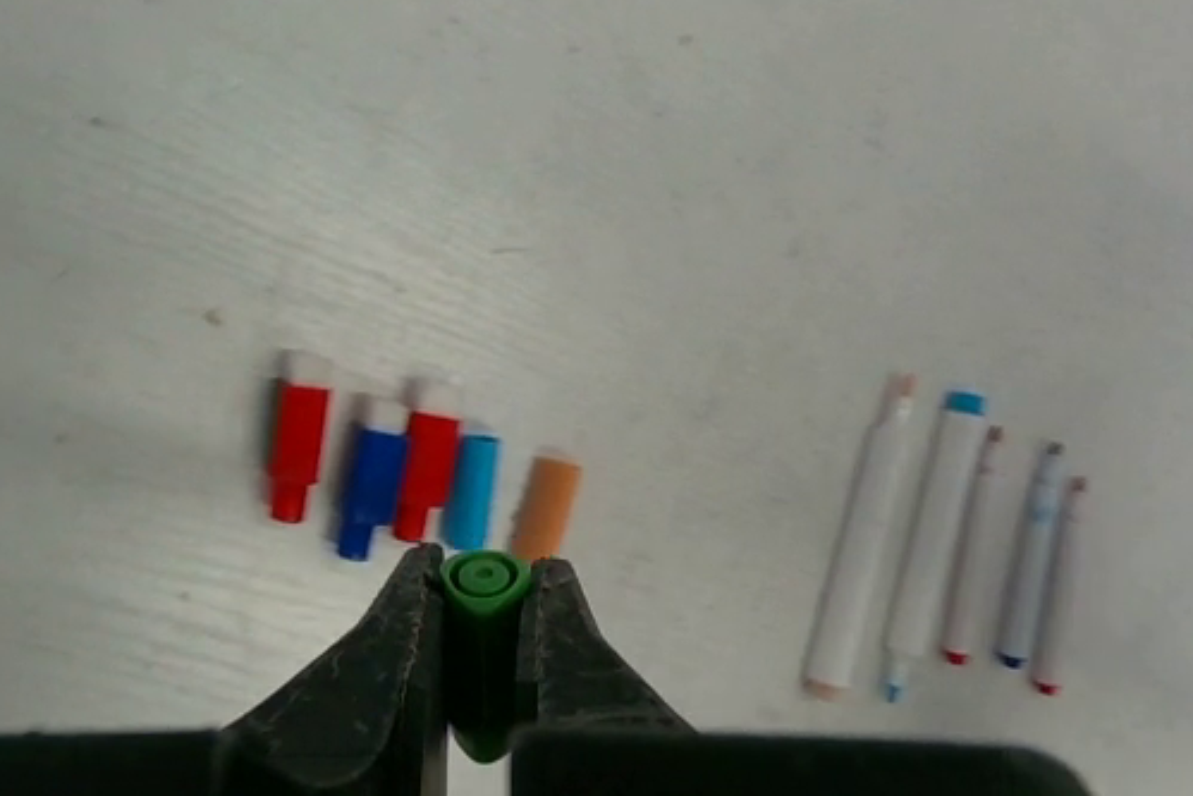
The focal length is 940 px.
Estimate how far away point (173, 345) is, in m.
0.216
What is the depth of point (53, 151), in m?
0.198
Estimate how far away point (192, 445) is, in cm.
22.2
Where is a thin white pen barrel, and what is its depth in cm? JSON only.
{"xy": [962, 429], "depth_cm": 32.0}
